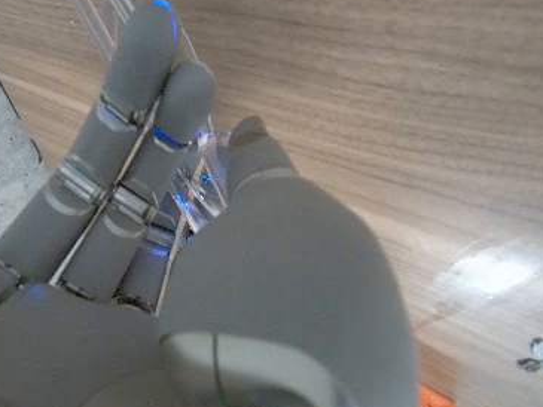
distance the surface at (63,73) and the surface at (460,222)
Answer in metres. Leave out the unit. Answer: 0.287
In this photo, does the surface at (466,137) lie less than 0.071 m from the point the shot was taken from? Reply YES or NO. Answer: NO
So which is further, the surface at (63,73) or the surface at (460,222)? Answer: surface at (63,73)
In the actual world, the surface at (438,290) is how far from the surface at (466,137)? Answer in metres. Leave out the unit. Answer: 0.098
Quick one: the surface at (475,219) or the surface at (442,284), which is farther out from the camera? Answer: surface at (442,284)
